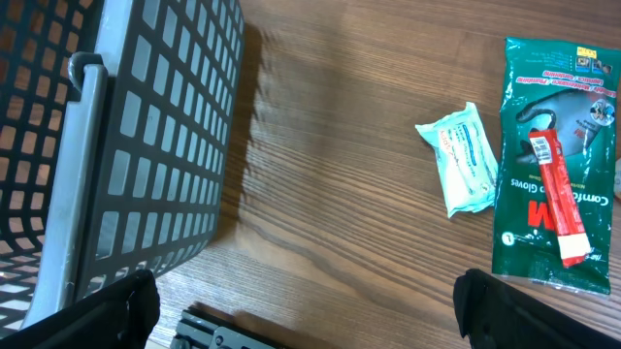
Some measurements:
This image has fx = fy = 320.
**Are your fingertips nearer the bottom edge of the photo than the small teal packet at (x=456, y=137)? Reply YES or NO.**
YES.

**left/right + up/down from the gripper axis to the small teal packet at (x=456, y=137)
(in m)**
Move 0.167 m to the right and 0.047 m down.

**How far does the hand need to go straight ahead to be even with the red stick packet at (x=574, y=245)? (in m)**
That'd be 0.205 m.

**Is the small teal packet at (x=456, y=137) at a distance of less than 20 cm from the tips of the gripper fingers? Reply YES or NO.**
NO

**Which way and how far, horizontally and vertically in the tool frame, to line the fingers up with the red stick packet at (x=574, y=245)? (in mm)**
In the gripper frame, pointing the fingers straight at the red stick packet at (x=574, y=245) calls for a shift of 291 mm to the right and 149 mm down.

